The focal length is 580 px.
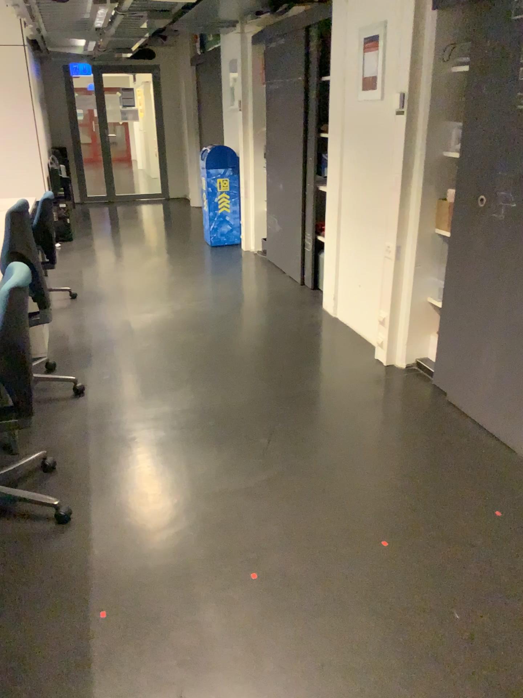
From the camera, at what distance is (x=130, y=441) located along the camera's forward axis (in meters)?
2.76

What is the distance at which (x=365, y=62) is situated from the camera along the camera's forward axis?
3451mm

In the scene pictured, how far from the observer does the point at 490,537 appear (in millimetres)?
2109

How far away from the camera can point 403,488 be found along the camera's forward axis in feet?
7.89

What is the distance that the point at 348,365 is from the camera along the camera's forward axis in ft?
11.6

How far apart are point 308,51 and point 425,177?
1.92 metres

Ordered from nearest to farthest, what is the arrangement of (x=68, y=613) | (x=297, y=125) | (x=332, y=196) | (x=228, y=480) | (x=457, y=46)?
(x=68, y=613) → (x=228, y=480) → (x=457, y=46) → (x=332, y=196) → (x=297, y=125)

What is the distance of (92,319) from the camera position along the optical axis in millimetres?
4320

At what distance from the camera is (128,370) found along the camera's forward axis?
349 centimetres

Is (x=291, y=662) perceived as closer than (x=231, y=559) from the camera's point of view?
Yes

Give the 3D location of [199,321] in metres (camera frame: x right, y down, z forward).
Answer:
(-0.45, -0.14, 4.26)

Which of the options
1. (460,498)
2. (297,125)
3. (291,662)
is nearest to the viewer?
(291,662)

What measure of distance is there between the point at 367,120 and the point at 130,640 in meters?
3.05

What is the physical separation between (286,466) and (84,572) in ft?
3.14

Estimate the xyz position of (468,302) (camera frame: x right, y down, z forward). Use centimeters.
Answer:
(103, -19, 287)

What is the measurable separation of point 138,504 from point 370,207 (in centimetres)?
234

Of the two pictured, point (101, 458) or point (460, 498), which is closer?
point (460, 498)

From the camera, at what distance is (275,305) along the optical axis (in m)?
4.62

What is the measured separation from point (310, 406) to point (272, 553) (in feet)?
3.66

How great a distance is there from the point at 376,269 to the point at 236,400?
4.22 feet

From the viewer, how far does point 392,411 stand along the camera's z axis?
9.88ft

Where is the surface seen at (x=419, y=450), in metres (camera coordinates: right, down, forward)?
(0.73, 0.50, 2.67)

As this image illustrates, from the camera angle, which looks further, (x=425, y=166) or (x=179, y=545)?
(x=425, y=166)
